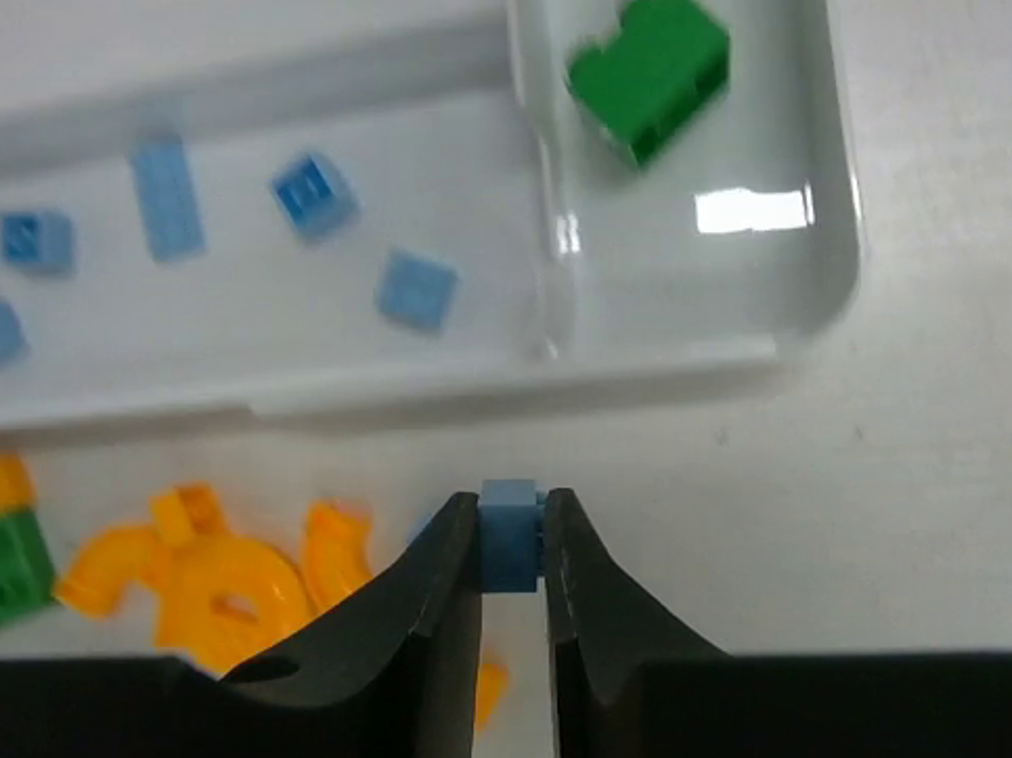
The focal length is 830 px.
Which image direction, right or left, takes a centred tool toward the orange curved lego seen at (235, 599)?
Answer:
left
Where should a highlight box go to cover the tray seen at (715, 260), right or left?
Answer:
right
